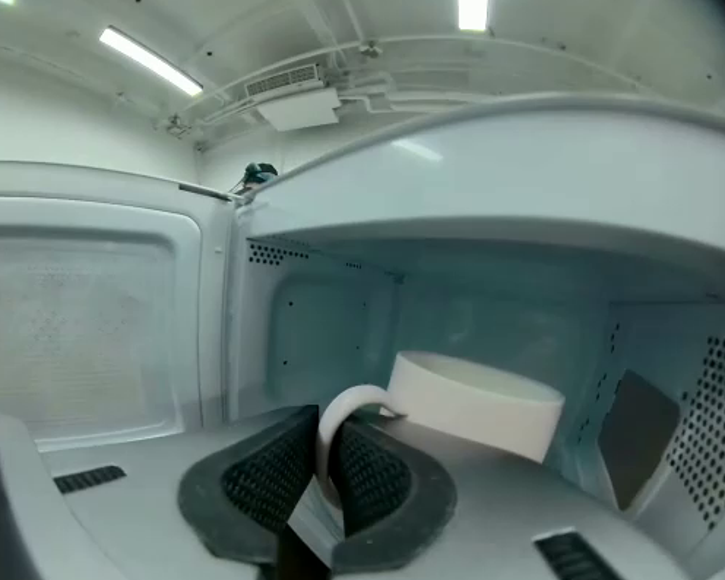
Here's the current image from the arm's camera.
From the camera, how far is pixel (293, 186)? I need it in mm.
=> Roughly 109 mm
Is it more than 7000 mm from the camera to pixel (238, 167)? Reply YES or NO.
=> NO
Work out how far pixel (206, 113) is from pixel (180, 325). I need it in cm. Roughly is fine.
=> Roughly 391 cm
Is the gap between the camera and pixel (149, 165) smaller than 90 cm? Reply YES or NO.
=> NO
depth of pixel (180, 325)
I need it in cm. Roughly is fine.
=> Roughly 12 cm
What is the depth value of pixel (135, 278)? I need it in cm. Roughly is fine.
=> Roughly 10 cm
